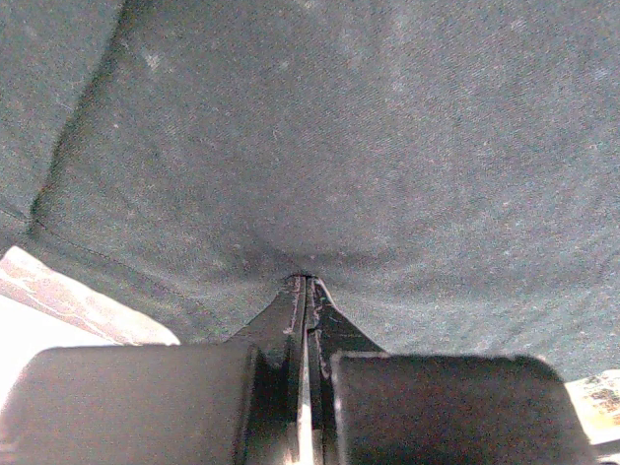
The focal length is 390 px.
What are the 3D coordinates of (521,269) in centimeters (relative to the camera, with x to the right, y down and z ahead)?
(7.7, 1.3, 13.7)

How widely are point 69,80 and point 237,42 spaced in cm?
4.6

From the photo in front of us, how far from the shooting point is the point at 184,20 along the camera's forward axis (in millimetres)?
90

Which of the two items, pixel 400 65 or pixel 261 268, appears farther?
pixel 261 268

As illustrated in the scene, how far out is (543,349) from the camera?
17.4 cm

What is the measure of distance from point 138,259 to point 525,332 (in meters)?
0.165

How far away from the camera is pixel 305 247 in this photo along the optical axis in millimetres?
138

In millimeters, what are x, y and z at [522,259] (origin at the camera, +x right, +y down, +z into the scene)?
(75, 10, 134)

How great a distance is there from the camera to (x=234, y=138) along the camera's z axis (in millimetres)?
110

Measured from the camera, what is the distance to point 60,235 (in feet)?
0.457

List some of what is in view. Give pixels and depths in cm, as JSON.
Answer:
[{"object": "cloth", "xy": [320, 143], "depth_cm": 10.9}]

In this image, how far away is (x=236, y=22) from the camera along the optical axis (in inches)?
3.53

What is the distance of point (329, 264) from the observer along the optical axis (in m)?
0.142

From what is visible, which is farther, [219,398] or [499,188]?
[499,188]

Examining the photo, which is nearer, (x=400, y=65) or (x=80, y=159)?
(x=400, y=65)

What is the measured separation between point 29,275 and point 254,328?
4.85 inches

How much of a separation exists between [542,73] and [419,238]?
0.059 meters

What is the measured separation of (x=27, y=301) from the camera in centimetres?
17.2
